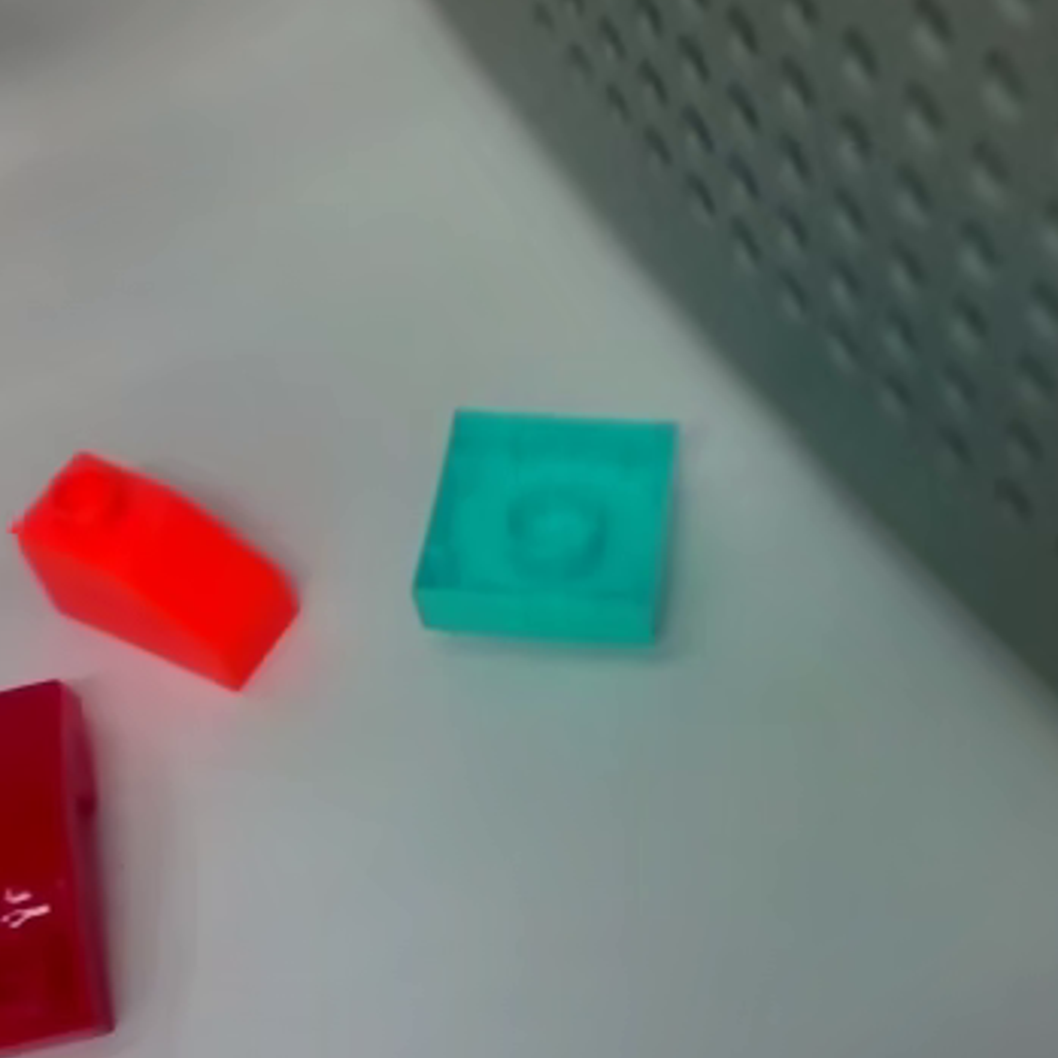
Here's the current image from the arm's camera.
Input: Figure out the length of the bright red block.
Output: 3.5cm
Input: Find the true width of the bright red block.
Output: 2.1cm
